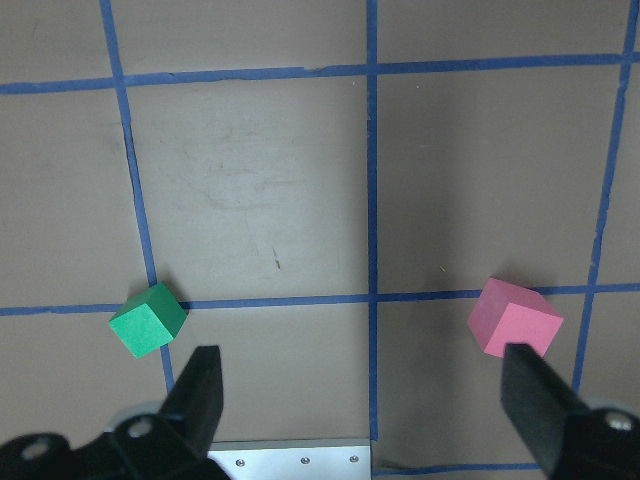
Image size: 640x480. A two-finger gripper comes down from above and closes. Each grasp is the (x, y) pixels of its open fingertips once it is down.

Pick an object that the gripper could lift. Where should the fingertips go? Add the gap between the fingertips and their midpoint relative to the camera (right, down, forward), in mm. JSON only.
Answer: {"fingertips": [[138, 280], [164, 350]], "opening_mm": 85, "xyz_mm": [-186, 82, 494]}

